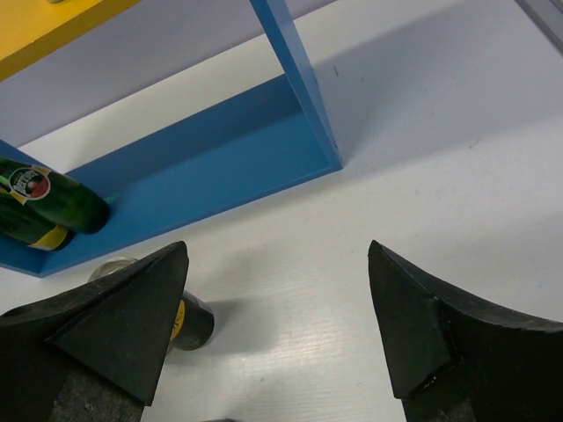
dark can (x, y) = (195, 323)
